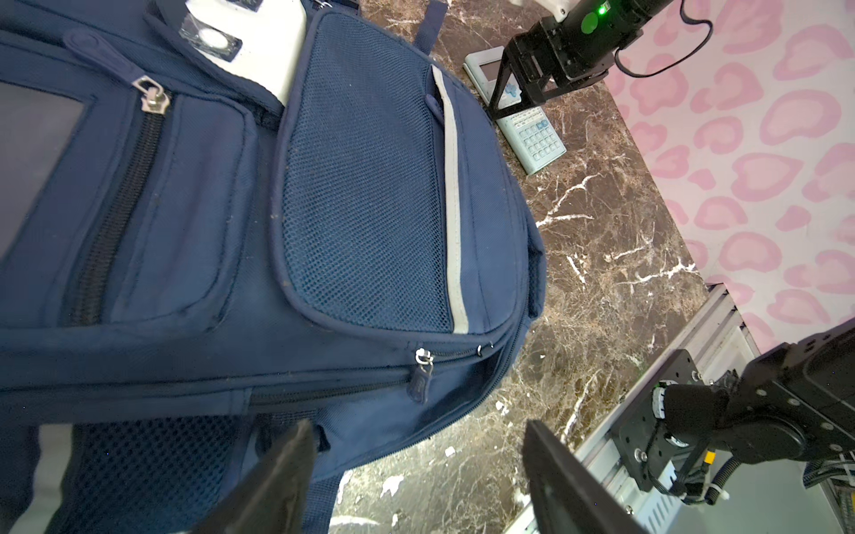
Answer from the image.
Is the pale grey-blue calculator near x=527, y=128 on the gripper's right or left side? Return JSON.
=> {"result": "right"}
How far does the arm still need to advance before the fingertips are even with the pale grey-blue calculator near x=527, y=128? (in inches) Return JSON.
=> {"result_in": 14.7}
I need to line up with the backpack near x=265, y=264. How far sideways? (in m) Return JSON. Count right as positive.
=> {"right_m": -0.066}
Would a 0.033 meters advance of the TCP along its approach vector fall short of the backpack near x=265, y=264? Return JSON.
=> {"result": true}
